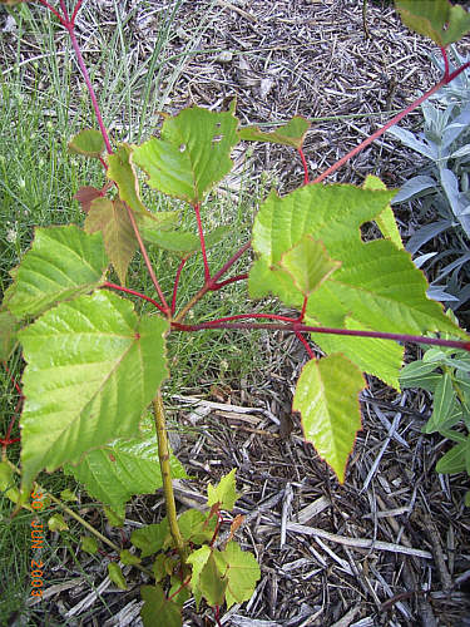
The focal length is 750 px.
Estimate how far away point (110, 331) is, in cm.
41.3
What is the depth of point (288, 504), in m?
0.729
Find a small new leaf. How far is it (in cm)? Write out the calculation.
Position in the image: (330, 408)
Opposite edges: (326, 358), (340, 482)
Size in the image = √((340 - 326)² + (482 - 358)²) = 125 px
Real size ≈ 6.8 cm
Depth = focal length · real size / size in the image = 750 · 6.8 / 125 = 40.8 cm
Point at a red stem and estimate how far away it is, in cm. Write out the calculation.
Position in the image: (89, 85)
Opposite edges: (68, 21), (110, 153)
Size in the image = √((110 - 68)² + (153 - 21)²) = 139 px
Real size ≈ 8.4 cm
Depth = focal length · real size / size in the image = 750 · 8.4 / 139 = 45.3 cm
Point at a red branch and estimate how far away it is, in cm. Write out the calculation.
Position in the image: (147, 261)
Opposite edges: (125, 205), (168, 314)
Size in the image = √((168 - 125)² + (314 - 205)²) = 117 px
Real size ≈ 6.9 cm
Depth = focal length · real size / size in the image = 750 · 6.9 / 117 = 44.2 cm
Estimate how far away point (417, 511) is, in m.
0.749
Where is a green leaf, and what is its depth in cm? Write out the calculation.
Position in the image: (87, 379)
Opposite edges: (26, 484), (129, 304)
Size in the image = √((129 - 26)² + (484 - 304)²) = 207 px
Real size ≈ 10.9 cm
Depth = focal length · real size / size in the image = 750 · 10.9 / 207 = 39.5 cm
